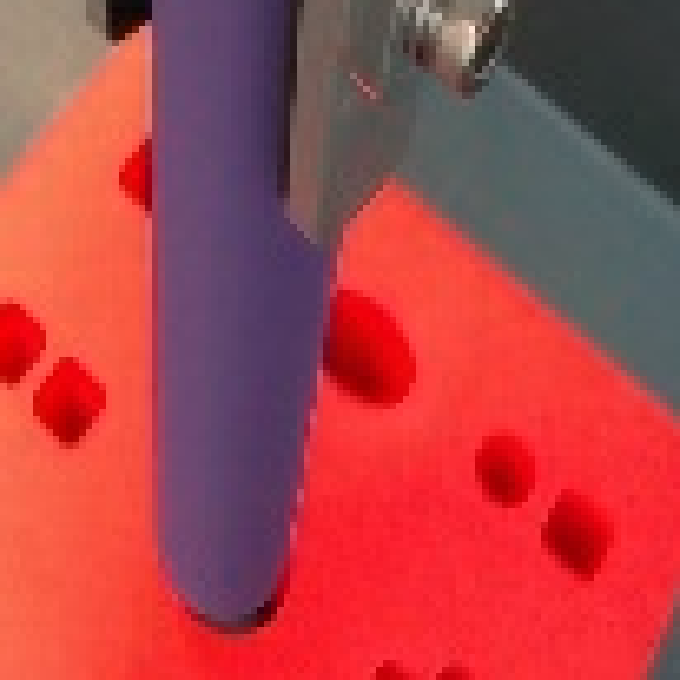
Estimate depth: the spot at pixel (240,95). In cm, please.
about 14.4 centimeters
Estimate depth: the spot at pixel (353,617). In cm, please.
about 30.4 centimeters
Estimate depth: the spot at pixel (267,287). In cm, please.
about 17.4 centimeters
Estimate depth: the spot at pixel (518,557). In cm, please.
about 31.9 centimeters
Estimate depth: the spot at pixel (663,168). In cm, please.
about 44.1 centimeters
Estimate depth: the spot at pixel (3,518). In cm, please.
about 29.6 centimeters
